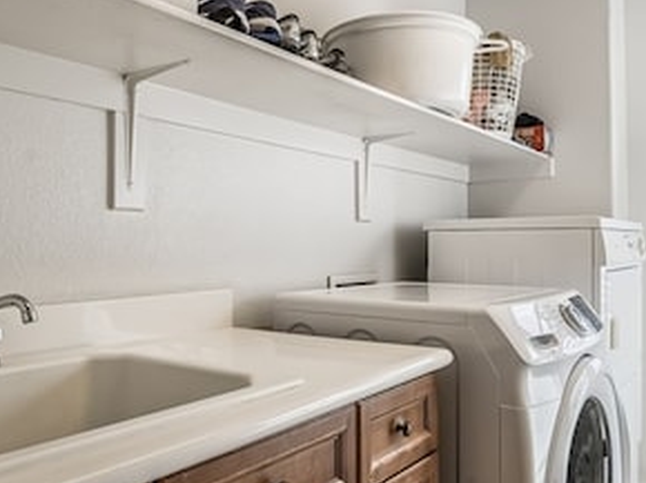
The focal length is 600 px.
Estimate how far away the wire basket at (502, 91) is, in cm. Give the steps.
Edge pixels: (505, 34), (487, 130)
Physical span ≈ 35.4 cm
Span in pixels = √((505 − 487)² + (130 − 34)²) = 98 px
Distance from the camera = focal length × physical span ÷ span in pixels = 600 × 35.4 ÷ 98 = 216.7 cm
